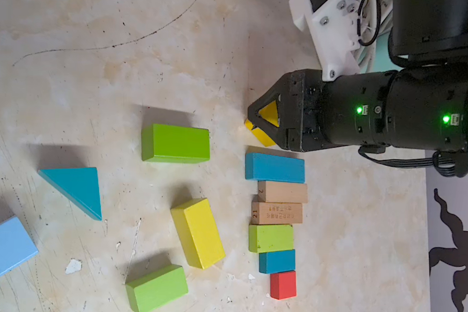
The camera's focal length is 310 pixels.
If you sort the light blue block @ x=264, y=167 and the light-blue block @ x=4, y=244 by negative x ascending, which is at index 0, the light blue block @ x=264, y=167 or the light-blue block @ x=4, y=244?
A: the light-blue block
B: the light blue block
B
Suppose the wrist-camera picture is spun 180 degrees. Of the light blue block @ x=264, y=167 or the yellow cube @ x=194, y=217, which ends up closer to the image's top?
A: the light blue block
B: the yellow cube
B
Which direction, right or left, should a viewer glance to move from the light blue block @ x=264, y=167 over to the light-blue block @ x=4, y=244 in this picture?
A: left
B: right
A
If a level laser beam moves downward across the image from its top, which of the yellow cube @ x=194, y=217 or the light blue block @ x=264, y=167 does it cross first?
A: the light blue block
B: the yellow cube
A
